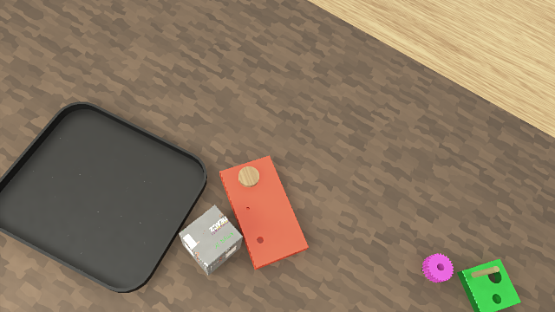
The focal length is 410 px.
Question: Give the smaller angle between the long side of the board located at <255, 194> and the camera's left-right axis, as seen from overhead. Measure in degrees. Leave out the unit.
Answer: 68

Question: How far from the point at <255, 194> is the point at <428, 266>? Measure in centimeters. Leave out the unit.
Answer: 28

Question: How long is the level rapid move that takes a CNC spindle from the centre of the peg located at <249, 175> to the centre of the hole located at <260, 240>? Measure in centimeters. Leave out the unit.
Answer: 10

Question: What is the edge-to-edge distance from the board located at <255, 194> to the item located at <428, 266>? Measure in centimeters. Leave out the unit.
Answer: 18

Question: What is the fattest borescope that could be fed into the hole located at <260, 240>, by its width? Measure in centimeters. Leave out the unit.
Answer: 1

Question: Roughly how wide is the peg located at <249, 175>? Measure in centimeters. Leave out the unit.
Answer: 3

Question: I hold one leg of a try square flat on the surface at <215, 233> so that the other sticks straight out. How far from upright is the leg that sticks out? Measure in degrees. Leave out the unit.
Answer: 0

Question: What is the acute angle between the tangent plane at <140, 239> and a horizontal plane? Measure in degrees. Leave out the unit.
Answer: 0

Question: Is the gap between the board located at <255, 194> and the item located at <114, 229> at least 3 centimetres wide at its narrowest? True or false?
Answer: false

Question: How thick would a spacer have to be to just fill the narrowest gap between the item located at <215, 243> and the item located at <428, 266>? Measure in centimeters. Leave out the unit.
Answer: 28

